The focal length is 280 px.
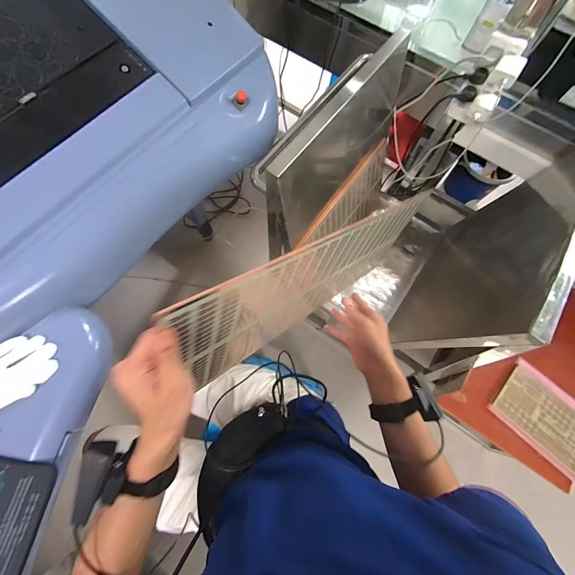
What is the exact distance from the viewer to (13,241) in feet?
1.335

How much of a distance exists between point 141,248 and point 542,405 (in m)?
1.171

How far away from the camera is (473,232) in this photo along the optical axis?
84.6 cm

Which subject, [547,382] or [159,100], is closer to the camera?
[159,100]

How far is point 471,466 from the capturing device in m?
1.085

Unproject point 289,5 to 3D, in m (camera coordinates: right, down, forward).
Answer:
(0.005, -0.840, 0.825)

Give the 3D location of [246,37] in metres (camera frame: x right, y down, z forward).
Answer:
(-0.080, -0.489, 0.542)

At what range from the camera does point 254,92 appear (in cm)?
55.8

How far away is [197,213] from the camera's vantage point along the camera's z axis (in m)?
1.160

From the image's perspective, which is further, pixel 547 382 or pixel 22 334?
pixel 547 382

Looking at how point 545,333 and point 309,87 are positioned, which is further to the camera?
point 309,87

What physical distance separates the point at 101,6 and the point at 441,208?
1498mm

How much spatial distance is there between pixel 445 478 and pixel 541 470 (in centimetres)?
73.6

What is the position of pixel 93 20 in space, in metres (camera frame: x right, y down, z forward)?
(-0.323, -0.443, 0.460)

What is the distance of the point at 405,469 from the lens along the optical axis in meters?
0.396

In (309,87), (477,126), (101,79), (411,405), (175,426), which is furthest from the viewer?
(309,87)

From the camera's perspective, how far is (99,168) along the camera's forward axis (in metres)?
0.448

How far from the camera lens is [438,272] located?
0.904 m

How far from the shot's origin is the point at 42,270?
17.33 inches

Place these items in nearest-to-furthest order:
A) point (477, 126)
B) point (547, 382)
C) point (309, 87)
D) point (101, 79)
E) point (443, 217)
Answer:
point (101, 79) → point (477, 126) → point (547, 382) → point (309, 87) → point (443, 217)

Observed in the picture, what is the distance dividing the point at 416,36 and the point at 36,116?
942 mm

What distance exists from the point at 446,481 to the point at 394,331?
0.602 metres

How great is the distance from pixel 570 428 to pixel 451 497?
835 mm
